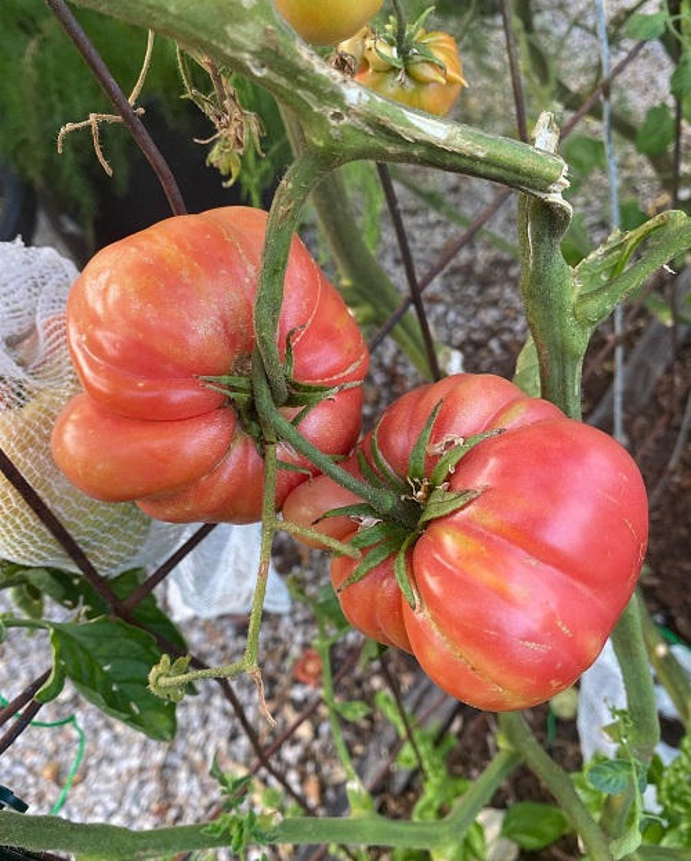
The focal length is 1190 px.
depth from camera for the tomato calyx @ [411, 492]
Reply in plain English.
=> 367 millimeters.
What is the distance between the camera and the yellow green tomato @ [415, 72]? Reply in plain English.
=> It's about 499 millimeters away.
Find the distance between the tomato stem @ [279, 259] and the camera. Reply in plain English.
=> It's 309 millimeters away.
